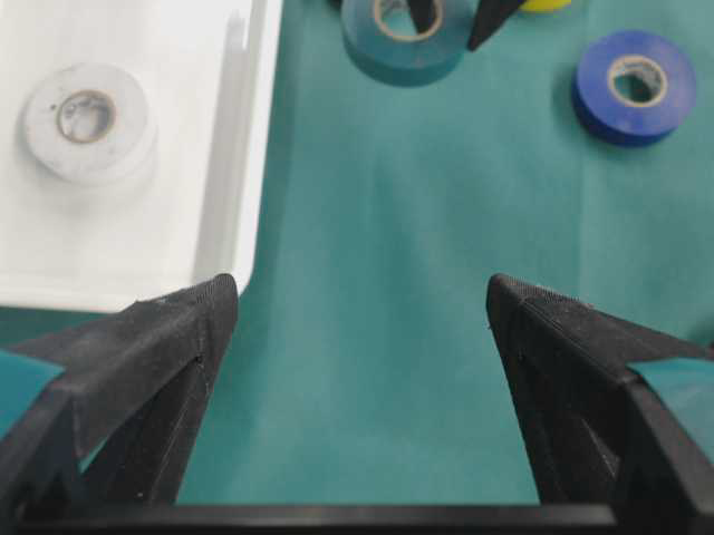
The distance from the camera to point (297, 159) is 0.45 m.
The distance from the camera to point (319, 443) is 0.40 m.
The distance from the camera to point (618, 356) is 0.11 m.
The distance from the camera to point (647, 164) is 0.45 m.
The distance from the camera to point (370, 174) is 0.45 m.
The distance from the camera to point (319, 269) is 0.43 m.
